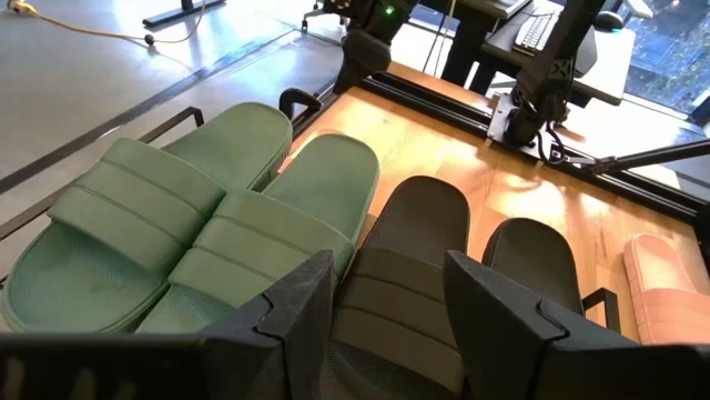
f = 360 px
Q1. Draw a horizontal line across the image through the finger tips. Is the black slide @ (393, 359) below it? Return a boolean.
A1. true

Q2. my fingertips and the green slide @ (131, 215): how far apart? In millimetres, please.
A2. 167 millimetres

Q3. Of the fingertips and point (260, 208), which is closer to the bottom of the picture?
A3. the fingertips

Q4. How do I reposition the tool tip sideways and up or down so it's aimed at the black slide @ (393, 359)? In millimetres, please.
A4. 8 millimetres right, 88 millimetres down

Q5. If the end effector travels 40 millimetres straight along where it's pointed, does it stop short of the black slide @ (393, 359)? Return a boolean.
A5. true

